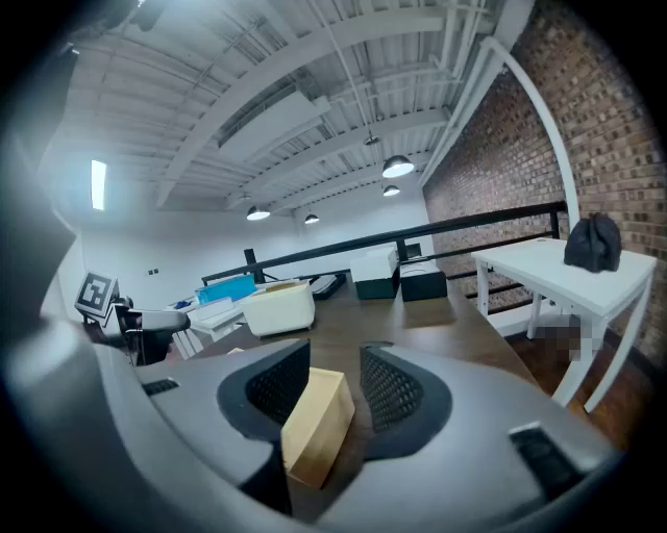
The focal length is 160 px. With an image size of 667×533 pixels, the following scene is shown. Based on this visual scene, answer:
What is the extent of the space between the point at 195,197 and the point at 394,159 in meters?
4.720

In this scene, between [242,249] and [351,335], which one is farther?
[242,249]

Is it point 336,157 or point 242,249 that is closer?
point 336,157

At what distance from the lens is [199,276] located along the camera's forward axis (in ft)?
10.928

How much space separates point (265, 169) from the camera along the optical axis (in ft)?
10.476

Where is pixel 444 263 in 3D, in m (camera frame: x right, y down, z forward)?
(3.487, -0.008, 4.343)

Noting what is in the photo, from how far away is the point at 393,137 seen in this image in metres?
2.897

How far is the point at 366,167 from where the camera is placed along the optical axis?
14.124 ft

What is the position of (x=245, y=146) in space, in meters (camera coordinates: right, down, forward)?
(-1.302, -1.741, 1.802)

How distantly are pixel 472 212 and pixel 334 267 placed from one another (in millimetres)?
5083

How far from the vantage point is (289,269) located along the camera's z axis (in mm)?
6124

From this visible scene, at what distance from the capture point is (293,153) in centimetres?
289.3

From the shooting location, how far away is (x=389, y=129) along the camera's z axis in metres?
2.209

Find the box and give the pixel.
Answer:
(312, 427)

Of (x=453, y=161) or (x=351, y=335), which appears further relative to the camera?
(x=453, y=161)

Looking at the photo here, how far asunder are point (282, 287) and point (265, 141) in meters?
2.440

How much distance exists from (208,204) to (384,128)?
463.7 centimetres

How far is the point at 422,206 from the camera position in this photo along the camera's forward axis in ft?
17.616
